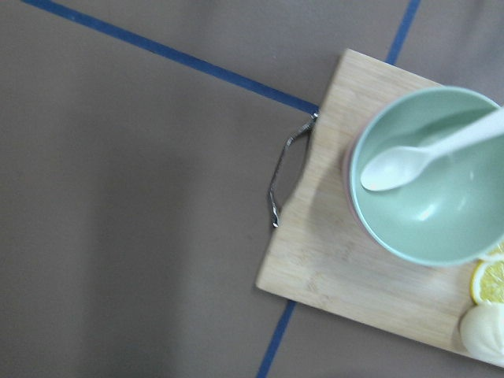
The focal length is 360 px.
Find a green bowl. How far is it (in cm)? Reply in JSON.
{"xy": [442, 220], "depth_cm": 31.1}
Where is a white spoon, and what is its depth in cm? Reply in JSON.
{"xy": [399, 164], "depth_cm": 30.7}
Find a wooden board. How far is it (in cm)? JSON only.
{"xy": [323, 264], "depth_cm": 34.6}
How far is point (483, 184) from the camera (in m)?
0.303
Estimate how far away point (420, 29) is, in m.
0.343
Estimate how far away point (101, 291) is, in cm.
34.9
